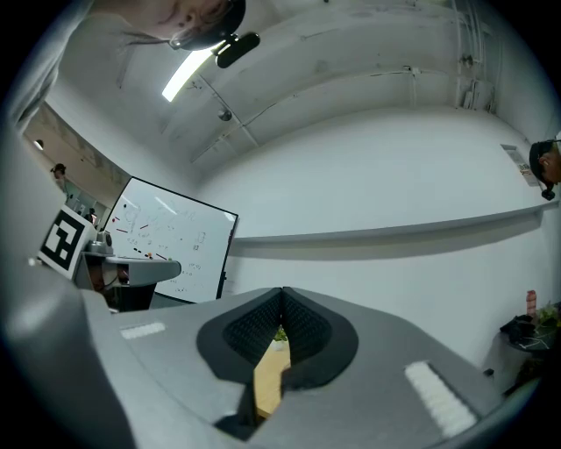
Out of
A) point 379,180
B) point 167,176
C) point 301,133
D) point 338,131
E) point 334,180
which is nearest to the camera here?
point 379,180

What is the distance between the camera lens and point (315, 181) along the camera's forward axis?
104.2 centimetres

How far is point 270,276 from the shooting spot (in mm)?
1026

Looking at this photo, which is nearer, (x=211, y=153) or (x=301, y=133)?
(x=301, y=133)

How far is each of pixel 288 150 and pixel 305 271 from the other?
4.324 ft

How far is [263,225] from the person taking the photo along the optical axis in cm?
109.2

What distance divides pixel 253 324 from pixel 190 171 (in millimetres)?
3333

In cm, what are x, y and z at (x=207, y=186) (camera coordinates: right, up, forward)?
(-142.2, 67.2, 225.8)

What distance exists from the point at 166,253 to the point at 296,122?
6.830 ft

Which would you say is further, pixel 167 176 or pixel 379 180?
pixel 167 176

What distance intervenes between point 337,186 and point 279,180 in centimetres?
58.4

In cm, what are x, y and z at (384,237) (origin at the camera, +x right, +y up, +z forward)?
(66.9, -10.1, 74.7)

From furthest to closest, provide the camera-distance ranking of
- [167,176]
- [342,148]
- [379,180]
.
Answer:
[167,176], [342,148], [379,180]

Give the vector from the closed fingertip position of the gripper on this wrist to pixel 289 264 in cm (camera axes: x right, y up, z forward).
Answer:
(6.0, -27.5, 89.0)

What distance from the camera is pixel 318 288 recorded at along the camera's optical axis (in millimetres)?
820

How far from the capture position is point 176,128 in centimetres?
183.1

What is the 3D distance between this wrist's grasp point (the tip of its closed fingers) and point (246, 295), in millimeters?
25

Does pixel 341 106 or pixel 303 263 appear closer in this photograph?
pixel 303 263

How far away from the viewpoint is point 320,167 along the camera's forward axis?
1087mm

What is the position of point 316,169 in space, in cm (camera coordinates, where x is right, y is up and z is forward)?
(29.0, 45.8, 109.7)

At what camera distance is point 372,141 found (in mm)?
936

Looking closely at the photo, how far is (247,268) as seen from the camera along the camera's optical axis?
1.169 m

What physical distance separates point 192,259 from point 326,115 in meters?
2.164

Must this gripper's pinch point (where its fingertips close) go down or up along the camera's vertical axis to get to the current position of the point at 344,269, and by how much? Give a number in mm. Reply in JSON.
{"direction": "down", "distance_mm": 258}

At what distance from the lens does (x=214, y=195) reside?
6.169 ft

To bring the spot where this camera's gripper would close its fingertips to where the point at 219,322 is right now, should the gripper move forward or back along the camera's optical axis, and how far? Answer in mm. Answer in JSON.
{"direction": "back", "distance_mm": 51}

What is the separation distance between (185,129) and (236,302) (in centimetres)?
314.6
